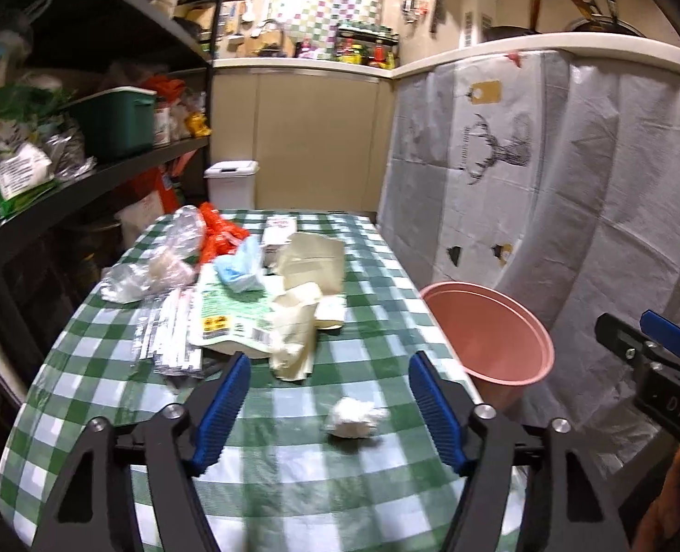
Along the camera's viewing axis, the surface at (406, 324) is 13 inches out.
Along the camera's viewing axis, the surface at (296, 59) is 38 inches out.
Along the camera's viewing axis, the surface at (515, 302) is 18 inches out.
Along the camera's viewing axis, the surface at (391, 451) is 7 inches out.
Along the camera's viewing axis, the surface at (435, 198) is 32 inches out.
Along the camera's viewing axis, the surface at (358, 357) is 11 inches out.
